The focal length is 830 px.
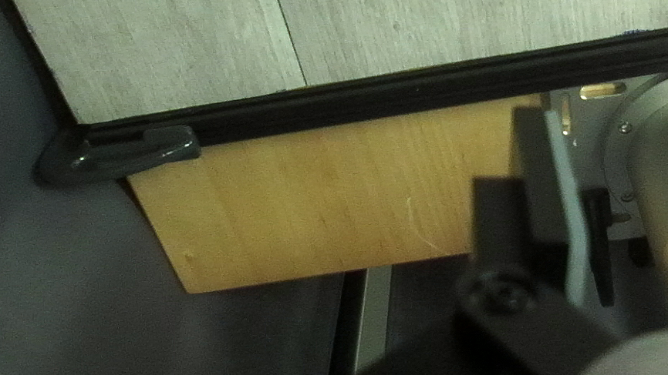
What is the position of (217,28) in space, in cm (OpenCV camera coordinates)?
(-7.0, -9.8, 52.0)

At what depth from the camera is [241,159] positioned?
0.577m

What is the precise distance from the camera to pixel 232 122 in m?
0.545

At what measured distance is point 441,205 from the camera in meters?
0.578

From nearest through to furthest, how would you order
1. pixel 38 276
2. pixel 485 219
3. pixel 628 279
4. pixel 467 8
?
pixel 485 219 < pixel 467 8 < pixel 38 276 < pixel 628 279

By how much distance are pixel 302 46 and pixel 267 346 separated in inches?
11.91

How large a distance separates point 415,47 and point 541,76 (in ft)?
0.262

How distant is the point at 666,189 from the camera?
455mm

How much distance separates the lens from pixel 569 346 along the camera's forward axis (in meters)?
0.095

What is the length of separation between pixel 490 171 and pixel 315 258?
149 millimetres

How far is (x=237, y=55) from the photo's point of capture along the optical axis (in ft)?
1.736

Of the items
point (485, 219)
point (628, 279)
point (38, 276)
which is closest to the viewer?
point (485, 219)

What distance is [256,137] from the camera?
54.6 centimetres

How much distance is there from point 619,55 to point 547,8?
0.052m

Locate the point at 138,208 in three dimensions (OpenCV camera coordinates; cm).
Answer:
(-13.6, 1.4, 61.7)

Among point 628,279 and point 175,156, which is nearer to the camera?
point 175,156

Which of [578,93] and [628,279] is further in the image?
[628,279]

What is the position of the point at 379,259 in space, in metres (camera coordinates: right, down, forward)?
(0.035, 0.053, 0.614)

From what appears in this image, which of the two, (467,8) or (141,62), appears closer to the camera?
(467,8)

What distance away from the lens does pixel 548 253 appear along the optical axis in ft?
0.352

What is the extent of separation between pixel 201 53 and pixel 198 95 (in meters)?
0.030

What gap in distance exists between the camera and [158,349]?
1.970 ft

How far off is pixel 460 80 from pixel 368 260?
6.71 inches
